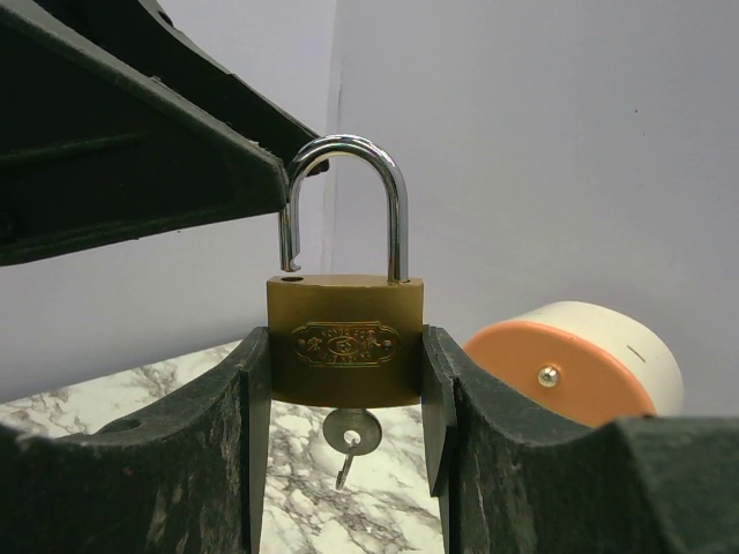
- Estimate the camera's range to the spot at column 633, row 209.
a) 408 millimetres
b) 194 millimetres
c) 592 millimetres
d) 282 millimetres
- c) 592 millimetres
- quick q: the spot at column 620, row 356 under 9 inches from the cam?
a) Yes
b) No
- b) No
